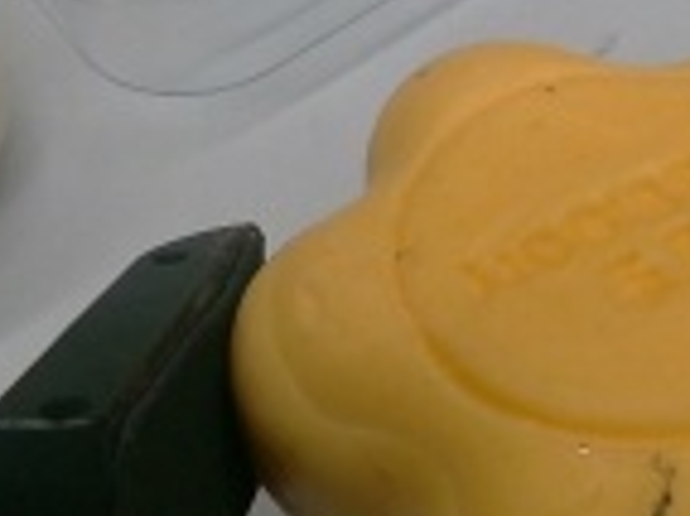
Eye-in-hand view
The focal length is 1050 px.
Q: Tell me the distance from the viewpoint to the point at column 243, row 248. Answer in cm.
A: 9.4 centimeters.
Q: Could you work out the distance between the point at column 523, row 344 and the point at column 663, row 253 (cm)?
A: 1.2 centimeters.
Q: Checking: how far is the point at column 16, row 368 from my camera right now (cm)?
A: 15.1 centimeters.
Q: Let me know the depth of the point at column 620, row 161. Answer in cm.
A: 7.6 centimeters.
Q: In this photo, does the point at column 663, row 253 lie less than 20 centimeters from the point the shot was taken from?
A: Yep.
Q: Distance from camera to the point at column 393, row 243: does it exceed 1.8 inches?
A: Yep.
